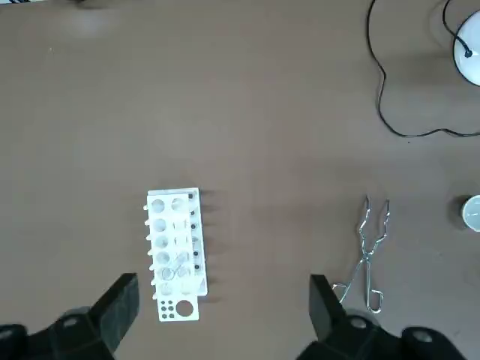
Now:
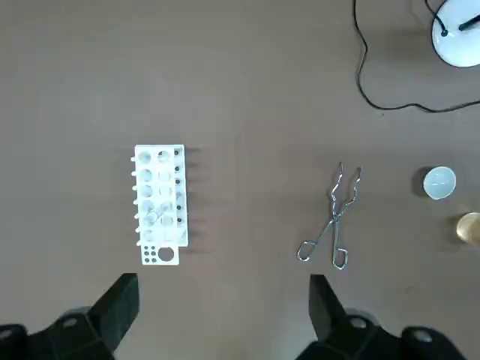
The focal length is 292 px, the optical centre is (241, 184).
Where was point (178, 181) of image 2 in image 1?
[193, 226]
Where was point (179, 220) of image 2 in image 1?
[197, 267]
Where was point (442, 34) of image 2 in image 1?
[466, 55]
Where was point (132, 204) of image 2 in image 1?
[146, 254]
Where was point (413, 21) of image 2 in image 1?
[432, 44]
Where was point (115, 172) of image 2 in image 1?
[128, 219]
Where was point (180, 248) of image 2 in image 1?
[199, 298]
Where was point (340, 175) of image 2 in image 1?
[368, 210]
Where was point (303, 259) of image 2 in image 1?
hidden
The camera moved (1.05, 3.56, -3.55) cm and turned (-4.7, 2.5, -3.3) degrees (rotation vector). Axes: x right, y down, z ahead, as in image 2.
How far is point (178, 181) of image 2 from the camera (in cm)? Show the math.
In image 1: (193, 226)
Lens distortion: small
With the camera's turn undone = (193, 226) rotated by (4.7, -2.5, 3.3) degrees = (179, 199)
Parallax in y = 199 − 181 = 18 px
Pixels from centre = 199 − 184 = 15 px
Depth = (focal length × move down − pixels from centre × move ahead) / parallax = (292 × 3.56 − 15 × (-3.55)) / 18 = (1039.52 − (-53.25)) / 18 = 1092.77 / 18 = 60.7 cm
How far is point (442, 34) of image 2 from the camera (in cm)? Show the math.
In image 1: (466, 55)
Lens distortion: small
With the camera's turn undone = (466, 55) rotated by (4.7, -2.5, 3.3) degrees = (462, 43)
Parallax in x = 462 − 442 = 20 px
Pixels from centre = 462 − 241 = 221 px
Depth = (focal length × move right − pixels from centre × move ahead) / parallax = (292 × 1.05 − 221 × (-3.55)) / 20 = (306.6 − (-784.55)) / 20 = 1091.15 / 20 = 54.6 cm
